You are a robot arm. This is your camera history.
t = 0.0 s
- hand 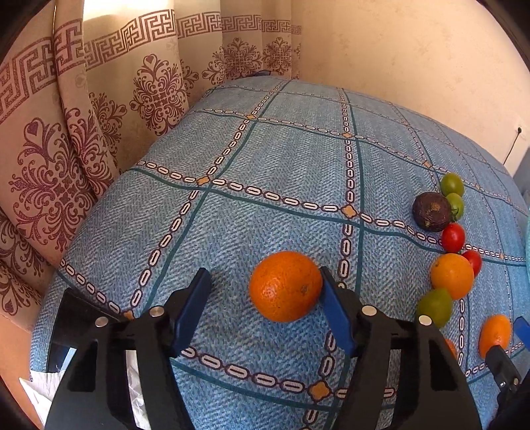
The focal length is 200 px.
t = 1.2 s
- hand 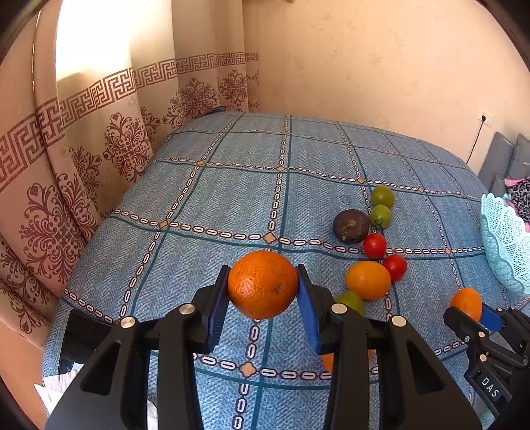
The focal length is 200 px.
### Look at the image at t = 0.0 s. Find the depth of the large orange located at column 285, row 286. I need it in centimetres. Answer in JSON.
{"result_cm": 9}

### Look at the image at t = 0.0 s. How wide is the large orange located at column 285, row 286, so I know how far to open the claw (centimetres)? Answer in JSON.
{"result_cm": 4}

